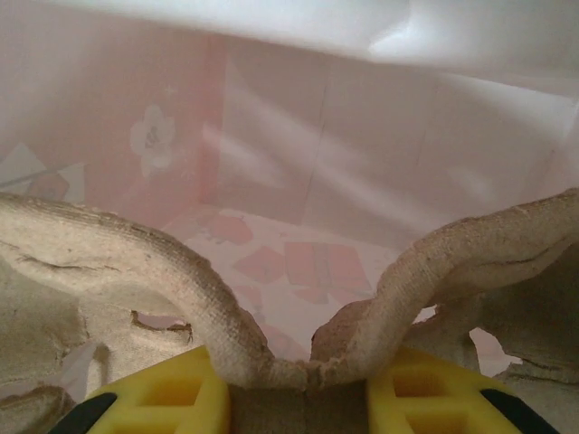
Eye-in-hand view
Tell me how far into the scene the point at (35, 328) sits, measured from the camera. Answer in meters.
Answer: 0.088 m.
Find which of the point at (537, 363) and the point at (527, 237) lies farther from the camera.
Answer: The point at (537, 363).
If I drew a straight line from the point at (61, 229) to the point at (537, 363), how long would it be? Answer in meters.
Answer: 0.120 m.
Has the point at (289, 372) got more than 0.1 m of space between it and the camera? Answer yes or no.
Answer: No.
